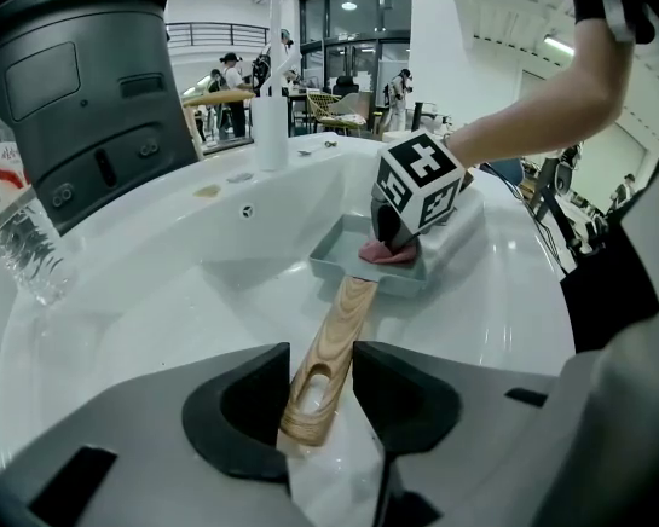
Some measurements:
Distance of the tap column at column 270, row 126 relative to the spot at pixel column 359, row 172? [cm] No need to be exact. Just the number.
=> 23
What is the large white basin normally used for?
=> It is normally used for washing things with water.
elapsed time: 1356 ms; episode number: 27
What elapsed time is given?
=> 1356 ms
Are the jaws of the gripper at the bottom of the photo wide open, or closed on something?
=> Closed on a wooden handle
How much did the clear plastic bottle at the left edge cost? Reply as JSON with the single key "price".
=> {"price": "can't tell from the photo"}
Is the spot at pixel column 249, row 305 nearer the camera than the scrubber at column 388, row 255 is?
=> yes
